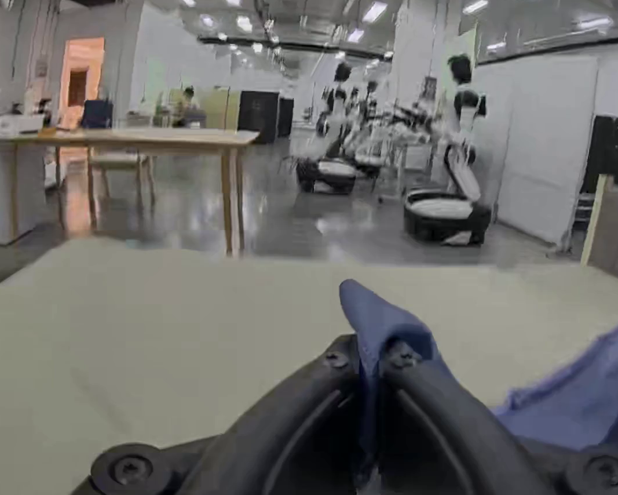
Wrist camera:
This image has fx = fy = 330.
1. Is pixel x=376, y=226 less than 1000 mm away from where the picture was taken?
Nope.
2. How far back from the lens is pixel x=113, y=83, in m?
Around 5.438 m.
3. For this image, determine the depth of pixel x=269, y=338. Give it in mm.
Around 678 mm.
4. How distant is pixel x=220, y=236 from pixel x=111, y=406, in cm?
Around 205.9 cm.
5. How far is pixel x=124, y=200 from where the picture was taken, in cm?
Around 306.0 cm.
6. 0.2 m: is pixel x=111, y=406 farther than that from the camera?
Yep.
